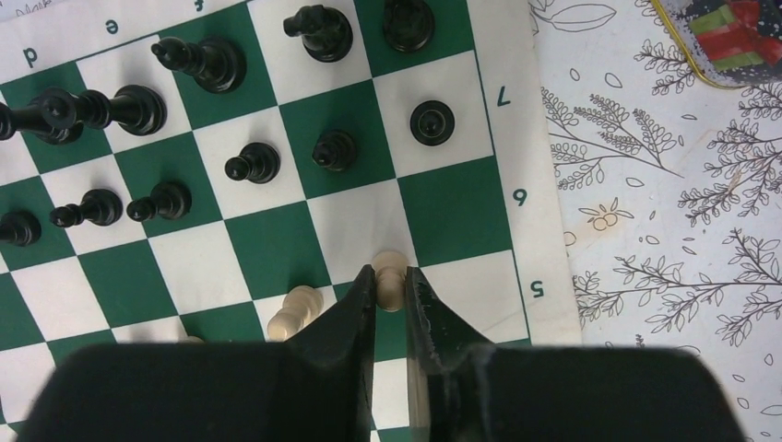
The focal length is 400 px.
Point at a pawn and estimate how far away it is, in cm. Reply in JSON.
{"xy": [167, 203], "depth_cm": 15.3}
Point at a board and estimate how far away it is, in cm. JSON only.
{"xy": [159, 280], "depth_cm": 17.4}
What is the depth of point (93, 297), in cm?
18.0
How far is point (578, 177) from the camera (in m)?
0.145
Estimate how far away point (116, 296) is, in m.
0.179
